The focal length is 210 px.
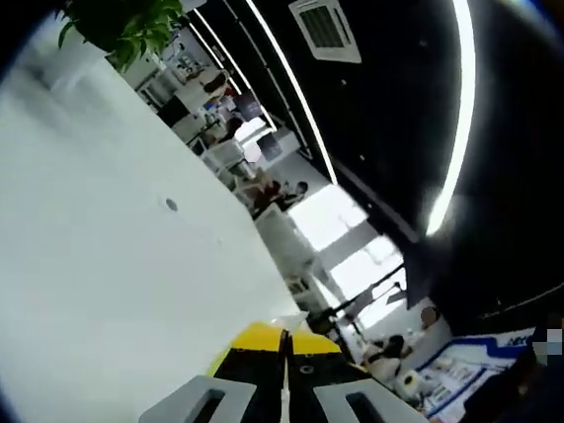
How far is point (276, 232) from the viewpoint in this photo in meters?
1.268

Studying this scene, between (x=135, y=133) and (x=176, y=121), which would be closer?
(x=135, y=133)

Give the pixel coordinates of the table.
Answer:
(109, 270)

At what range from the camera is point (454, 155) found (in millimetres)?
1373

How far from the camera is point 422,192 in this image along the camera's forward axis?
278.8cm

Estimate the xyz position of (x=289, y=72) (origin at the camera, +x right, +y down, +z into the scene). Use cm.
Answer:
(12.6, -260.6, 327.7)

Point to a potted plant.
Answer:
(123,8)

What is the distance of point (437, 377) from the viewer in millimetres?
1662

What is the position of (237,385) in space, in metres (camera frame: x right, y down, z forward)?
(-0.015, 0.056, 0.049)

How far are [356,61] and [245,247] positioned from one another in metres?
2.201

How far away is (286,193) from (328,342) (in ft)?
10.688

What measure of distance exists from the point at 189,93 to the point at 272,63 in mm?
2900

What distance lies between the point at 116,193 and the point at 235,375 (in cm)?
36.6

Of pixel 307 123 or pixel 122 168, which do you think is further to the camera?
pixel 307 123

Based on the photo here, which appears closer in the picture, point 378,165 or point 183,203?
point 183,203

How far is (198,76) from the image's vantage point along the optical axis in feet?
6.488

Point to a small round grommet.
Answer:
(171,205)

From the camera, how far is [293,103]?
4876 mm

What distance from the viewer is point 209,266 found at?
1.476ft

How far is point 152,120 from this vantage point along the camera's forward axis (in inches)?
25.87
